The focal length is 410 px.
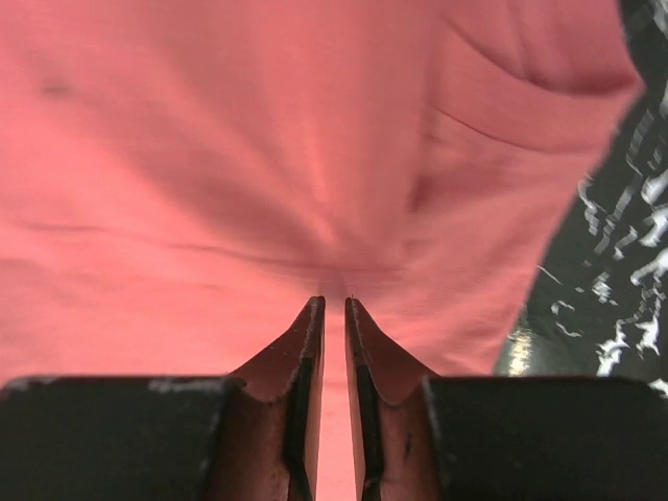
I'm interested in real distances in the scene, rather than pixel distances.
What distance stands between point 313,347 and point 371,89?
0.084 meters

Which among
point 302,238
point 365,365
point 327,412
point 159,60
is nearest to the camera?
point 365,365

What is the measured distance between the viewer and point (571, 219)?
15.4 cm

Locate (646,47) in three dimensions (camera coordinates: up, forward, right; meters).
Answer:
(0.064, 0.125, 0.096)

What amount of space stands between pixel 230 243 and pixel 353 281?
0.050 metres

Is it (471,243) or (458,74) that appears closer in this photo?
(458,74)

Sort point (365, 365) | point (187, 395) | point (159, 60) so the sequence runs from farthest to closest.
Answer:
point (159, 60), point (365, 365), point (187, 395)

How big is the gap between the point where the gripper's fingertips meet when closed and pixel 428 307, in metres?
0.046

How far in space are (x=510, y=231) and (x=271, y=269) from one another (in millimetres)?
94

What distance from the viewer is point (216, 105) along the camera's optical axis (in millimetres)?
136

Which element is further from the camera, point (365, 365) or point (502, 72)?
point (502, 72)

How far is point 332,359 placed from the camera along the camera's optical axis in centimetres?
18.8

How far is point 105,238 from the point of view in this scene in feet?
0.524

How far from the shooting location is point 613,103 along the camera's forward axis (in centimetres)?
13.4

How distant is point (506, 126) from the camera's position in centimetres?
13.9

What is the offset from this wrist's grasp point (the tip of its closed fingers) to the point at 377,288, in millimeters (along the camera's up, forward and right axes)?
(6, 16, 18)

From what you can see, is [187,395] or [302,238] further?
[302,238]

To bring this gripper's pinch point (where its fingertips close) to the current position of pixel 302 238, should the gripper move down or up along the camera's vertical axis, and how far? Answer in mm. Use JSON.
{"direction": "up", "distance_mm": 26}

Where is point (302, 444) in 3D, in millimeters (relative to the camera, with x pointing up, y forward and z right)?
(-34, 74, -7)

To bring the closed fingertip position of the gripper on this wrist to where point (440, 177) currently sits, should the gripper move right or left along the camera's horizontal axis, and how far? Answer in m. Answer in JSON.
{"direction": "right", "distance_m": 0.039}

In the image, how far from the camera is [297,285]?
166mm

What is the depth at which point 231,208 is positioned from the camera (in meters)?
0.149

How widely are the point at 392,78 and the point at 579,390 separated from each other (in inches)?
4.69

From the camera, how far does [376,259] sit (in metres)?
0.158

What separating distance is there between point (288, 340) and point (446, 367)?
11.4cm

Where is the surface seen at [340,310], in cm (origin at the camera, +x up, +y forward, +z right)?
(-2.3, 17.3, 0.1)

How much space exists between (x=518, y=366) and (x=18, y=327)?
23.0cm
